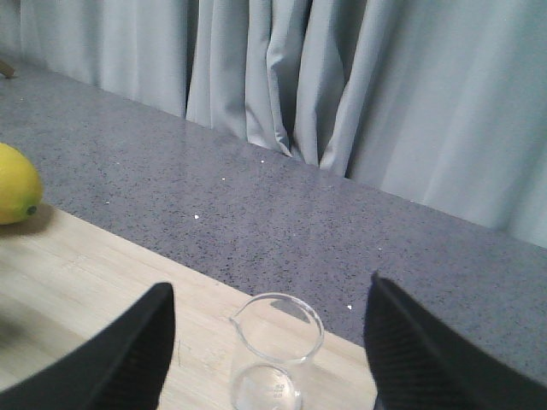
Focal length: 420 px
Input: How far off is pixel (431, 54) from whoever took this picture?
Output: 529mm
Input: Between pixel (409, 138) and pixel (486, 252), what's closest to the camera?
Output: Pixel (486, 252)
Input: Which one is closer to the lens, pixel (338, 395) or pixel (320, 230), in this image?
Output: Pixel (338, 395)
Input: Which lies at a shorter distance from the camera: pixel (250, 200) or pixel (32, 191)?
Output: Pixel (32, 191)
